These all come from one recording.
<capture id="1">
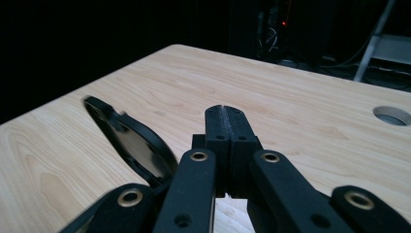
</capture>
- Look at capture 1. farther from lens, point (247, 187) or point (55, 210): Point (55, 210).
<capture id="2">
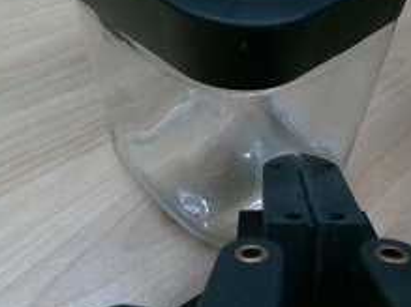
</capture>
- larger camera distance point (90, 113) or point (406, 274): Point (90, 113).
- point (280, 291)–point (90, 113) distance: 8.8 inches.
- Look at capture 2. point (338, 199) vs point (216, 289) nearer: Point (216, 289).
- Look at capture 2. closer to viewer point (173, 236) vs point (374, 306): Point (374, 306).
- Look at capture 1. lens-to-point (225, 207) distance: 9.1 inches.
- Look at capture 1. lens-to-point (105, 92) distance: 17.9 inches.
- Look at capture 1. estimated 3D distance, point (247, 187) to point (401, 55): 69.1 inches.
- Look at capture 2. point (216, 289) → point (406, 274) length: 1.2 inches.
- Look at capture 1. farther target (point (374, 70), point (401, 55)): Point (374, 70).
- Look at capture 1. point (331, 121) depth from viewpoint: 12.9 inches.
